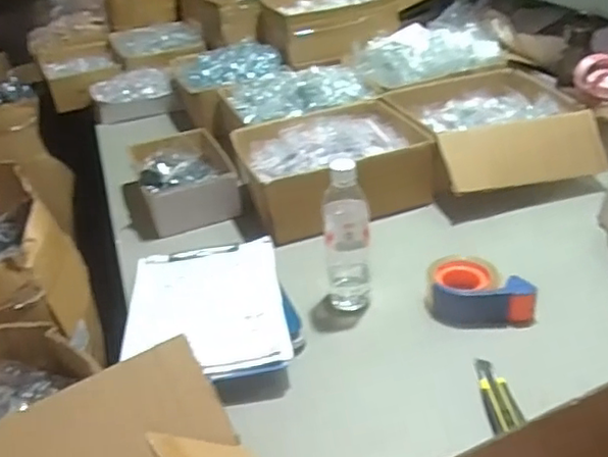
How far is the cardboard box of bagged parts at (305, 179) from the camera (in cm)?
120.8
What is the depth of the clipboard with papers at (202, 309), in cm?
90.4
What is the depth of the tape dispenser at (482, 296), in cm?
89.7
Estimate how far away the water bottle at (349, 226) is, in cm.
89.8
